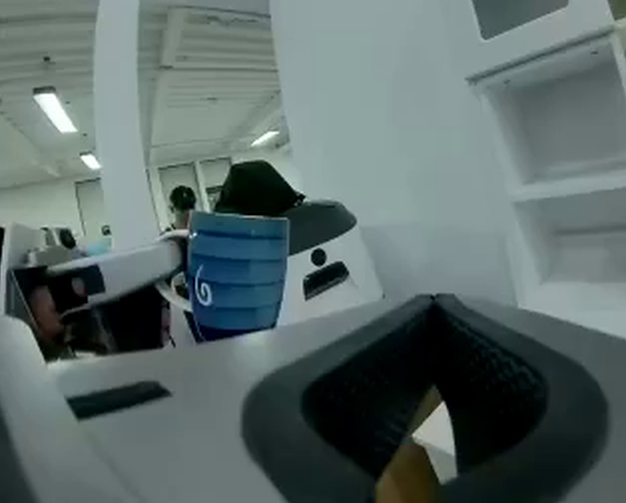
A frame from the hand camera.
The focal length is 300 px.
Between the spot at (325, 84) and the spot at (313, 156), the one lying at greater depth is the spot at (313, 156).
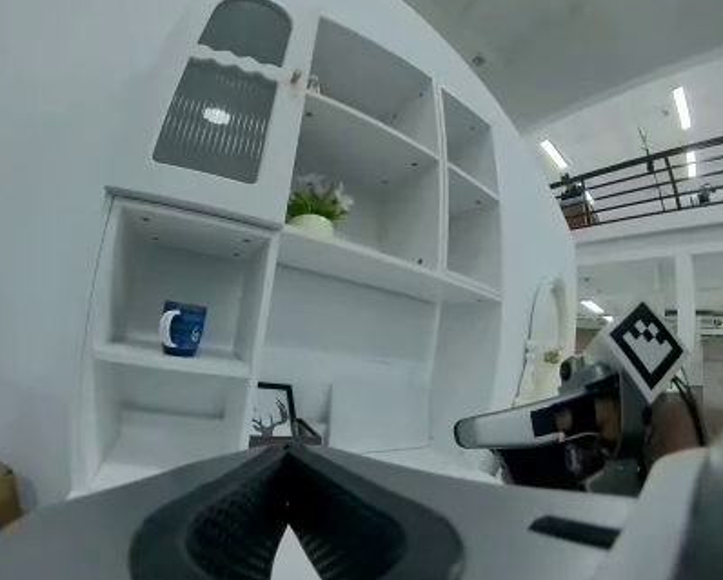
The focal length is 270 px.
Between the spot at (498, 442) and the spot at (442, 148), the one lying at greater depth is the spot at (442, 148).
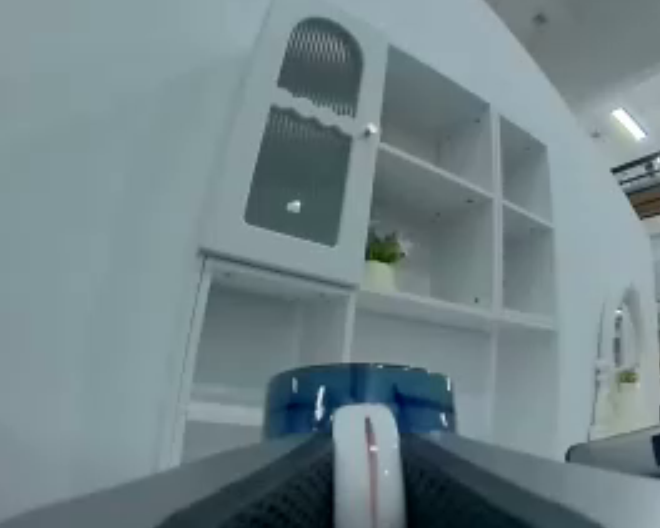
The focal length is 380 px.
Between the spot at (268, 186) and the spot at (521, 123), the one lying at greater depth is the spot at (521, 123).
